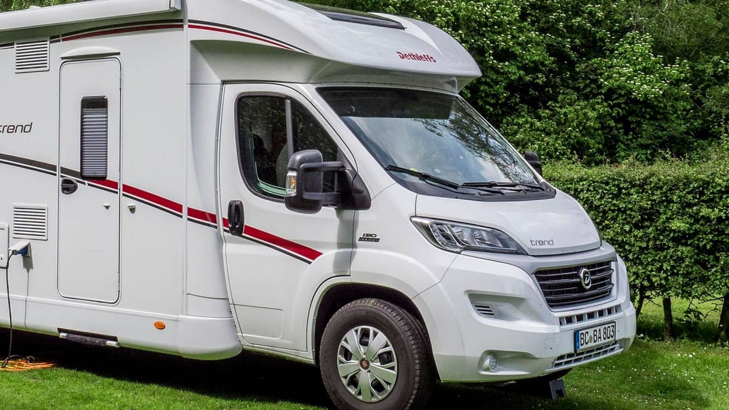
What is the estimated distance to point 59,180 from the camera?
8.26 meters

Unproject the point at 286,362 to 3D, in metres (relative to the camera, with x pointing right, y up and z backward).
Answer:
(-0.69, -1.40, -9.32)

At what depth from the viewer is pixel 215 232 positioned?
747 cm

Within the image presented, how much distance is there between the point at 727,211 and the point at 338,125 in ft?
15.6

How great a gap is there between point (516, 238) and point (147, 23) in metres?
3.19

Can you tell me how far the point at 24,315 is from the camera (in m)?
8.51

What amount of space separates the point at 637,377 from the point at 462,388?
1647 millimetres

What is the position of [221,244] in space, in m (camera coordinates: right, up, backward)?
(-1.03, -0.29, -7.47)

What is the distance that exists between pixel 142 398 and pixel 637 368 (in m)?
4.37

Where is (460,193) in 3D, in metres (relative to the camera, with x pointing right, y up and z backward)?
(0.62, 0.08, -6.88)

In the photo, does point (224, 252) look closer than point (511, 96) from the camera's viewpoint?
Yes

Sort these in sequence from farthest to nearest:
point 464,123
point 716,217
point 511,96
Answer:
point 511,96 → point 716,217 → point 464,123

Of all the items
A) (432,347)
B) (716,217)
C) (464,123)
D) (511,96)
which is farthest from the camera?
(511,96)

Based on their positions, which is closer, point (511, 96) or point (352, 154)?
point (352, 154)

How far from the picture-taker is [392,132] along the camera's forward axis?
7249 mm

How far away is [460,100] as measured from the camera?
8.13 metres

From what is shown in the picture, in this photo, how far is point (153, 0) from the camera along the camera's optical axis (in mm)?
7585

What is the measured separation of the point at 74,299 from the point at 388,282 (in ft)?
9.45

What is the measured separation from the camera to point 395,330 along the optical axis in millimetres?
6712

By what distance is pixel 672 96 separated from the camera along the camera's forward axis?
75.5ft

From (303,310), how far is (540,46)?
52.0 ft

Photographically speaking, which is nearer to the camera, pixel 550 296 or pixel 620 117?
pixel 550 296

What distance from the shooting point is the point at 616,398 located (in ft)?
27.5
